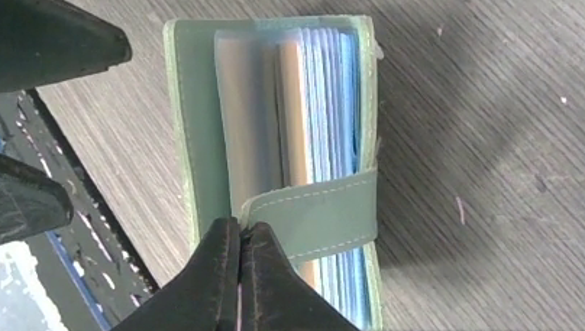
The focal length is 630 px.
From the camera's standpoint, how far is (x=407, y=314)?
0.242 metres

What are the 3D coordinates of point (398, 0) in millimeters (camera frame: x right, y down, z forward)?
(36, -56, 216)

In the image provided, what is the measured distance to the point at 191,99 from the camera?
189mm

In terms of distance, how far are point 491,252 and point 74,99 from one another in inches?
9.99

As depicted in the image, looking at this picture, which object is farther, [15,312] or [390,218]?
[15,312]

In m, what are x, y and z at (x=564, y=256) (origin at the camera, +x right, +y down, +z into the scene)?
(0.084, 0.028, 0.199)

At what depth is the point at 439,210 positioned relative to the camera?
224mm

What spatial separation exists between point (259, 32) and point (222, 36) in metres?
0.011

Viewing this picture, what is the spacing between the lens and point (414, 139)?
0.224 metres

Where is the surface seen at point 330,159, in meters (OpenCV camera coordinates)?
(0.011, -0.002, 0.188)

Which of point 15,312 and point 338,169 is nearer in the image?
point 338,169

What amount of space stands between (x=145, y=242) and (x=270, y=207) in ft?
0.682

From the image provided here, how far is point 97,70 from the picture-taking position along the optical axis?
236 millimetres

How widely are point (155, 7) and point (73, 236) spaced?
0.565ft

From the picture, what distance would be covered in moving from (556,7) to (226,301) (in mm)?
142

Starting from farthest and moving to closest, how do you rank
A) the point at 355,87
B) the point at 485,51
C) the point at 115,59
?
the point at 115,59, the point at 485,51, the point at 355,87

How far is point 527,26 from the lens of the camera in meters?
0.191

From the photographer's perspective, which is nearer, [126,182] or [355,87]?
[355,87]

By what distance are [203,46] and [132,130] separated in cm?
15.3

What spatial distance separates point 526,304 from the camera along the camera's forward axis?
21.0 centimetres

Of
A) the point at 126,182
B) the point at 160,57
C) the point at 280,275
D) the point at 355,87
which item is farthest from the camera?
the point at 126,182

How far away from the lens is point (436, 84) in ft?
0.702

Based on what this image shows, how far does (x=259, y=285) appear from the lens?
100 millimetres
